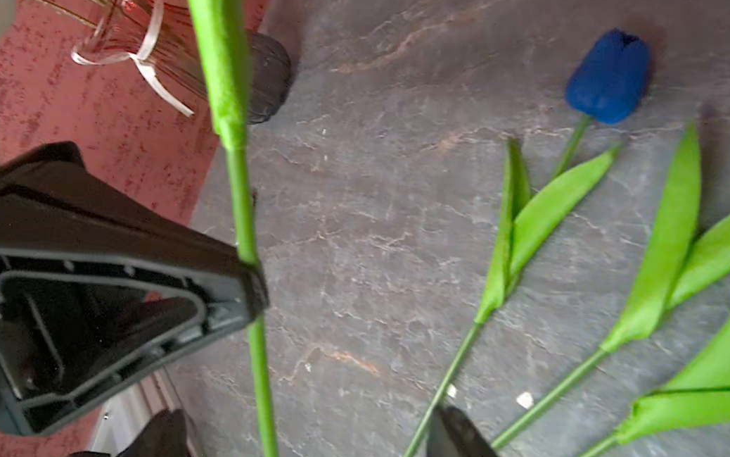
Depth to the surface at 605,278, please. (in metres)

0.278 metres

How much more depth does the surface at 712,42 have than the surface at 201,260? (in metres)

0.142 metres

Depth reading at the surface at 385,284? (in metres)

0.382 metres

